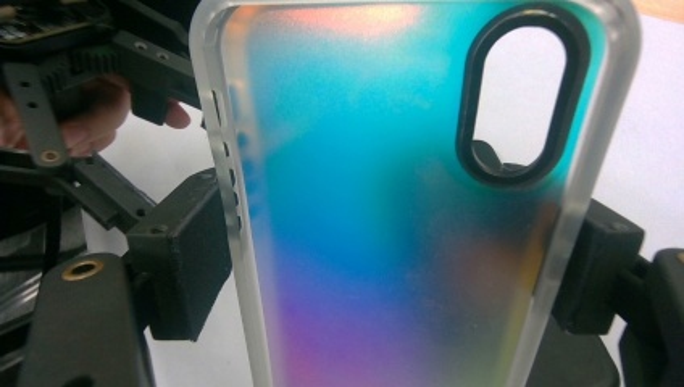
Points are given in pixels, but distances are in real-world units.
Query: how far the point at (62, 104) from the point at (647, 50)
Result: 40.4 centimeters.
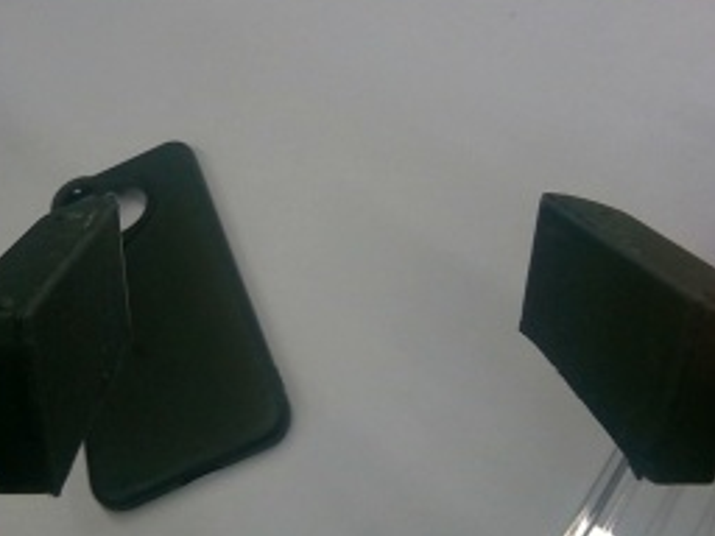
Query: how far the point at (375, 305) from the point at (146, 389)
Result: 9.4 centimeters.
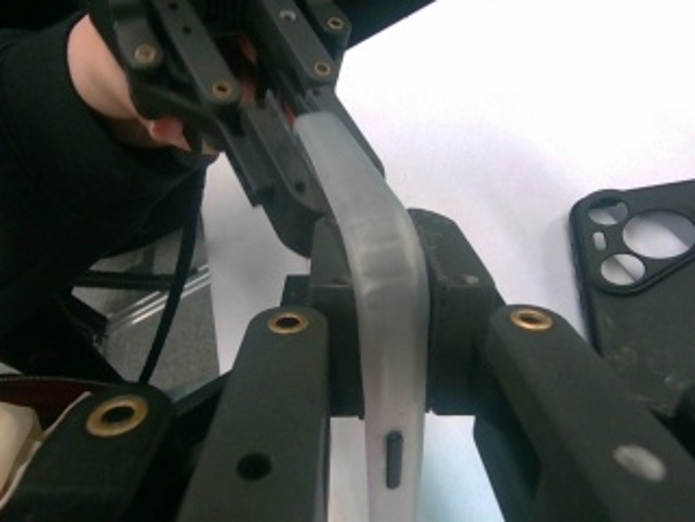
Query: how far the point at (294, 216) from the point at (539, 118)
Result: 25.2 centimeters.
